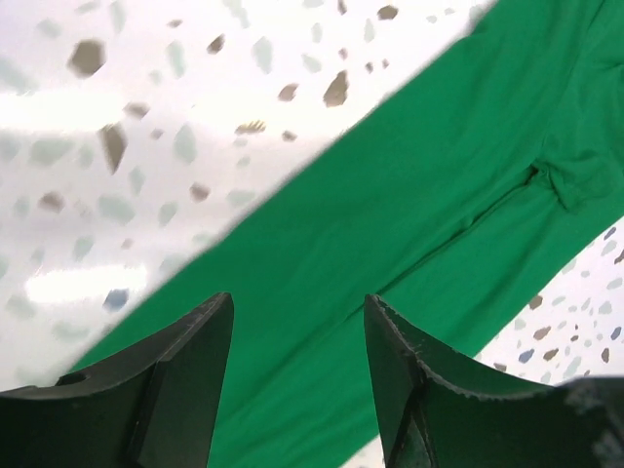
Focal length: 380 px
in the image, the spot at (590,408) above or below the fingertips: below
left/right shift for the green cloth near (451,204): 0.11 meters to the right
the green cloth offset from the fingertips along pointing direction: 0.13 meters
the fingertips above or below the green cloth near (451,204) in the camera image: below
